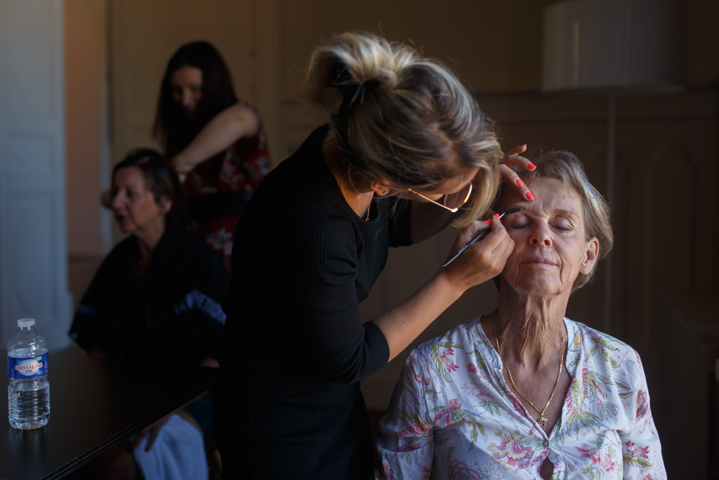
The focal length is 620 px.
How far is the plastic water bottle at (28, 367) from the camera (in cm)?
124.7
